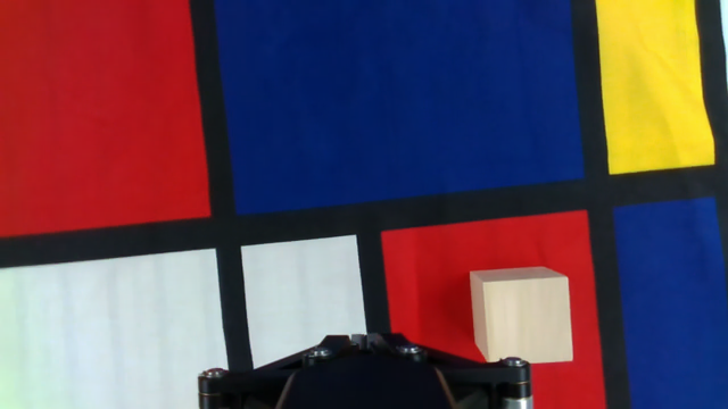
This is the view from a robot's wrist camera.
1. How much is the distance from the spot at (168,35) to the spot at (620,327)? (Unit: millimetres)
The distance is about 450 millimetres.
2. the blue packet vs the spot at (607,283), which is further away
The camera can't see the blue packet from here.
